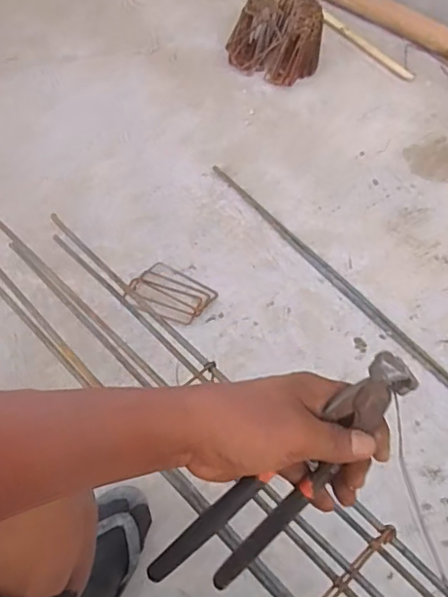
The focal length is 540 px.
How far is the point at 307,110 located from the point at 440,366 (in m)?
0.886

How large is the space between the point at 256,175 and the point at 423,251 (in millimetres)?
452

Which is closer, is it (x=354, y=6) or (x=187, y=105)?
(x=187, y=105)

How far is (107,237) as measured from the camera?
1238mm

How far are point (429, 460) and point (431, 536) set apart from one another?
0.128 m

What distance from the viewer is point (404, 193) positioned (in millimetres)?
1399

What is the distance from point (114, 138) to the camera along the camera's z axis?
1538 mm

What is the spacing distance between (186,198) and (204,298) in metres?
0.315

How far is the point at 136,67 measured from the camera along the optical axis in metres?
1.884

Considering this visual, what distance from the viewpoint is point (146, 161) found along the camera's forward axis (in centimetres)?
143.4

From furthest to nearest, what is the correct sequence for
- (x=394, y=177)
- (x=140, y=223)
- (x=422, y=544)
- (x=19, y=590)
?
1. (x=394, y=177)
2. (x=140, y=223)
3. (x=422, y=544)
4. (x=19, y=590)

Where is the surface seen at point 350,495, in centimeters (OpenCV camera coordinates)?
(8.2, 12.7, 34.2)

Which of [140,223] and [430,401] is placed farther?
[140,223]

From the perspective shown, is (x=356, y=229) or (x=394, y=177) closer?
(x=356, y=229)

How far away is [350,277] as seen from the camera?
119.3 centimetres

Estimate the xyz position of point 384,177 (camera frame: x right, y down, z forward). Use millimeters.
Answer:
(427, -319, 1430)

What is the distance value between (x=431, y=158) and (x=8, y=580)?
1.474 meters

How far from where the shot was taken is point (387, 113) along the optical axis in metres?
1.635

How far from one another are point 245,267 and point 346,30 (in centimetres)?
118.0

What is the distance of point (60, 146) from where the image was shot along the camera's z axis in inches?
58.87

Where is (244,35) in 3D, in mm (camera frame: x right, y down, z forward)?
(66, -811, 1699)

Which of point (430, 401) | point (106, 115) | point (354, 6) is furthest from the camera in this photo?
point (354, 6)

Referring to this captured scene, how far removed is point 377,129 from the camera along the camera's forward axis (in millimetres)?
1568
